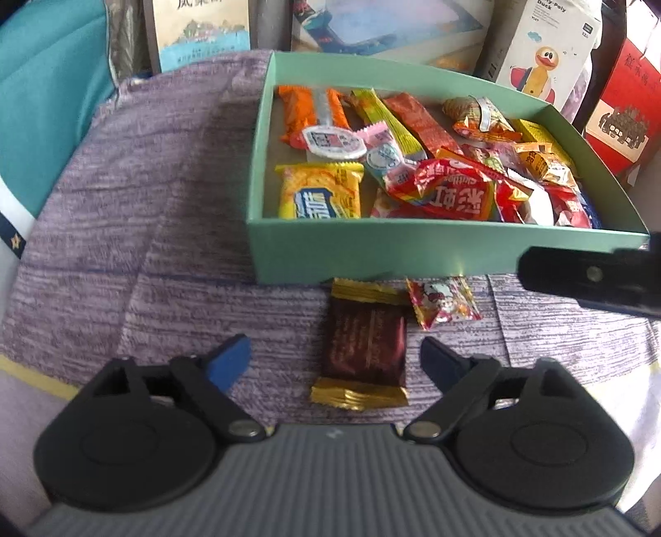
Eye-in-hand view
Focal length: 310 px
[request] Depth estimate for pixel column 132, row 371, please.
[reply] Maybe 76 mm.
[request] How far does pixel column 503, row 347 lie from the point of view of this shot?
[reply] 171 mm, roughly.
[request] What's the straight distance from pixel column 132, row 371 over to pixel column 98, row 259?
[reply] roughly 148 mm
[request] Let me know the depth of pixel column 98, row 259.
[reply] I'd estimate 173 mm.
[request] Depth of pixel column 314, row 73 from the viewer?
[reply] Approximately 278 mm.
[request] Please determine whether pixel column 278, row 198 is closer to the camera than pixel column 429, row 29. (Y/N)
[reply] Y
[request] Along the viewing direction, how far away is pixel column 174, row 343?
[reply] I'd estimate 152 mm.
